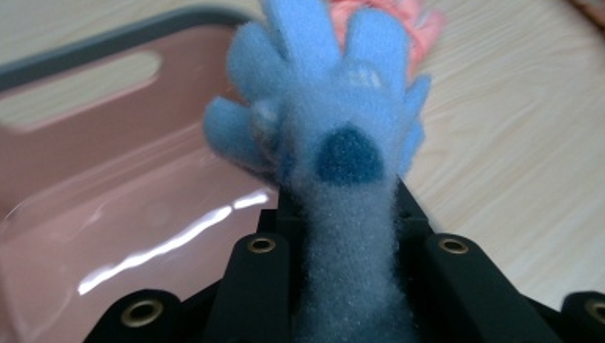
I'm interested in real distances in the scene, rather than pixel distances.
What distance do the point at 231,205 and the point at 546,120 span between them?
0.898 ft

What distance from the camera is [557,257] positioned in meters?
0.234

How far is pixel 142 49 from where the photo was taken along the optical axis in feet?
0.565

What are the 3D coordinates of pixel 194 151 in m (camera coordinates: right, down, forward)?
(-0.077, -0.014, 0.244)

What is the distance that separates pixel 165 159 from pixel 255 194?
2.66 inches

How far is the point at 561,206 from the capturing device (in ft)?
0.830

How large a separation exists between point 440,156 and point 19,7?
1.244 feet

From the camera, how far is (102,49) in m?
0.160

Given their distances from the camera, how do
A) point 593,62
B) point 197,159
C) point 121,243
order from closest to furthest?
point 121,243, point 197,159, point 593,62

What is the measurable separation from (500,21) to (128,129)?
1.194 feet

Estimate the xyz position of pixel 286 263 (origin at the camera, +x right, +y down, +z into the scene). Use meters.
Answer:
(-0.003, 0.018, 0.067)

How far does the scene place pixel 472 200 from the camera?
0.816 feet

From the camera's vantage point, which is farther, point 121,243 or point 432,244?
point 121,243

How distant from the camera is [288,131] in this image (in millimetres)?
91

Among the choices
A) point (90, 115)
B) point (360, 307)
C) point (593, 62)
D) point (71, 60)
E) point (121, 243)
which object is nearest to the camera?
point (360, 307)

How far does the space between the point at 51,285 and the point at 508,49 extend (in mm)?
414

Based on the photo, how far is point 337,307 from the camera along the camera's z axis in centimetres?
7.2

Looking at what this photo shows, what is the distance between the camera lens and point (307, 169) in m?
0.087

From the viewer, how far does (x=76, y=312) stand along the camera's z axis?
0.643ft

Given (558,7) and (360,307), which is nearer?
(360,307)

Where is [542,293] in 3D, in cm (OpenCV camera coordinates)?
(15.9, 8.1, 22.2)

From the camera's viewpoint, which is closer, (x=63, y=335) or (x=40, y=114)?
(x=63, y=335)
